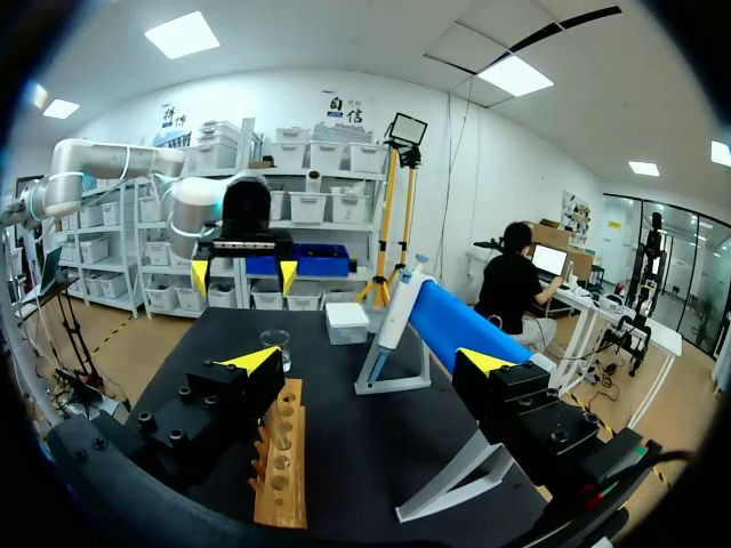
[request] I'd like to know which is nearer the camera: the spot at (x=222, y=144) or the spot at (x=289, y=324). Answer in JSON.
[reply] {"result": "spot at (x=289, y=324)"}
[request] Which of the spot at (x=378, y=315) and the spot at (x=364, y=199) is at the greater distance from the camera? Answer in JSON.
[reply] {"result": "spot at (x=364, y=199)"}
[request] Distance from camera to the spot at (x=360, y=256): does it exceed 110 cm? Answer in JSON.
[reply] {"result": true}
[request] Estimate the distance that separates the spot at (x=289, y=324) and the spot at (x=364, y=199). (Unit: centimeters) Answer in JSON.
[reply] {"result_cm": 135}
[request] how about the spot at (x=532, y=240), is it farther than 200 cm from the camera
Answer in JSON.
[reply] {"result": true}
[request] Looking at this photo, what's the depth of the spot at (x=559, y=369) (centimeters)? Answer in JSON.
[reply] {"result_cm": 124}
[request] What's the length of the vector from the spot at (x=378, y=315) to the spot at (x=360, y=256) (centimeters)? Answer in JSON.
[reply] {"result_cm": 179}
